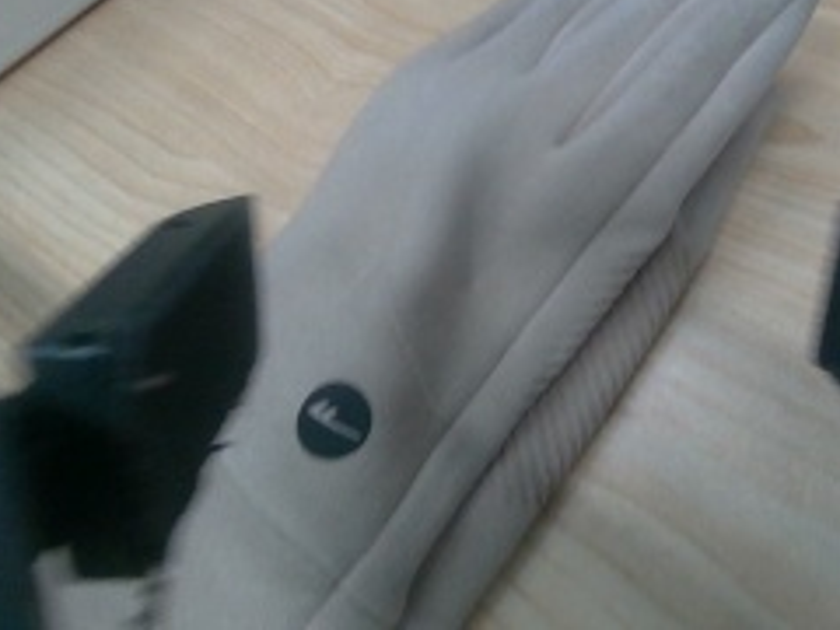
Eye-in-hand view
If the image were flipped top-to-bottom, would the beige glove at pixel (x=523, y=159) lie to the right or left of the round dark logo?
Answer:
right
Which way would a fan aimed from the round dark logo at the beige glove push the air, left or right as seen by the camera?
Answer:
right
